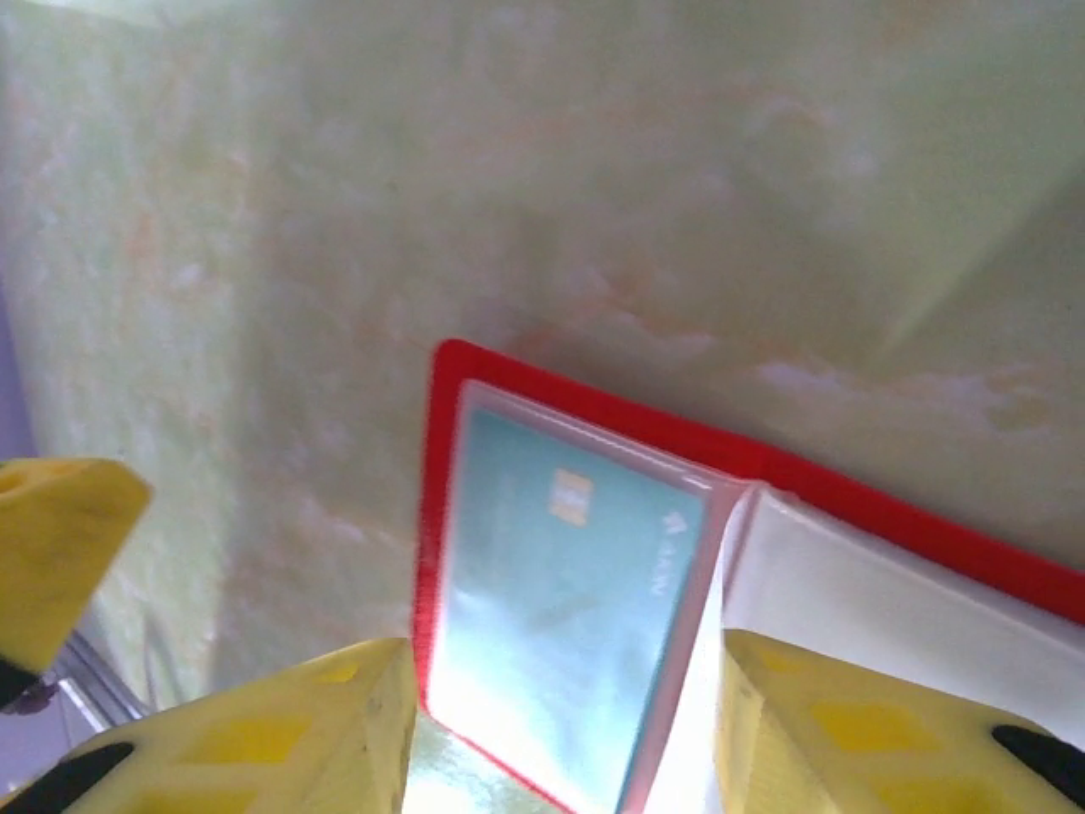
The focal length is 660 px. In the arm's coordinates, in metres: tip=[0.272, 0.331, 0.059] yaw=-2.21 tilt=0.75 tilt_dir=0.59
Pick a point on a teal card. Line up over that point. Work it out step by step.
Teal card: at (543, 587)
Where the gripper would land: (695, 572)
Gap right in the picture ≈ -0.035 m
Gap up in the picture ≈ -0.013 m
Picture right, in the arm's axes = (cos(yaw), sin(yaw)) = (cos(-2.21), sin(-2.21)) = (-0.597, -0.803)
Picture up, in the arm's axes = (-sin(yaw), cos(yaw)) = (0.803, -0.597)
Move = gap right × picture right + gap up × picture up = -0.035 × (-0.597, -0.803) + (-0.013) × (0.803, -0.597) = (0.010, 0.036) m
Goal = tip + move = (0.272, 0.331) + (0.010, 0.036) = (0.282, 0.367) m
Length of the move = √(0.010² + 0.036²) = 0.037 m
Lined up to begin with (within 0.02 m)? 0.037 ≥ 0.02, so no
